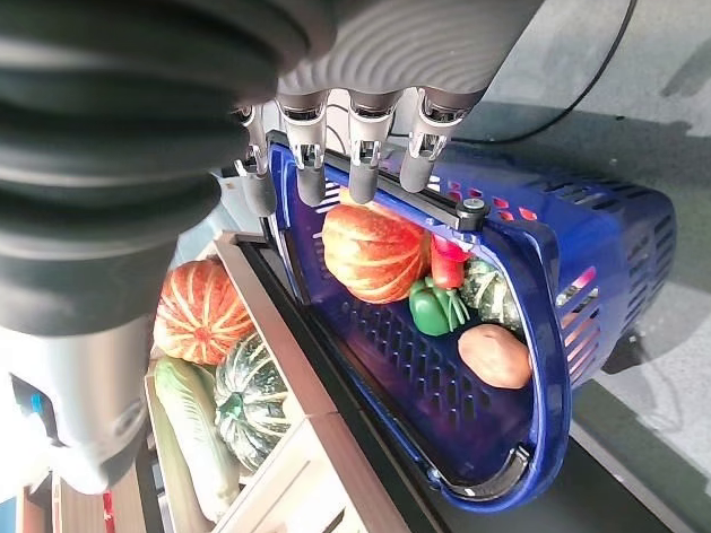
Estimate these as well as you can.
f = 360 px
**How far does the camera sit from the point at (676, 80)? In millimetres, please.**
roughly 400 millimetres

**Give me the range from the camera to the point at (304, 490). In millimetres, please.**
roughly 605 millimetres

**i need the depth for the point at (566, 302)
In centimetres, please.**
roughly 28 centimetres

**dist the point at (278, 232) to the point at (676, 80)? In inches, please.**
roughly 21 inches

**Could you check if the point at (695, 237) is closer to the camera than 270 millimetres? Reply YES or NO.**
NO

